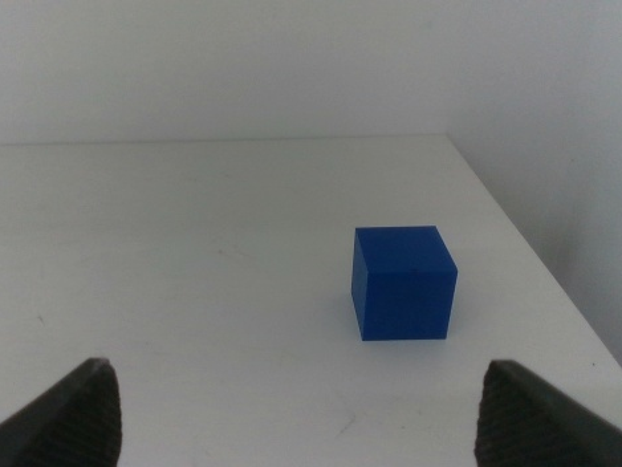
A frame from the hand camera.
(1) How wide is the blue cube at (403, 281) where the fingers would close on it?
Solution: about 6.4 cm
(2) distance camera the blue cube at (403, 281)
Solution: about 34.1 cm
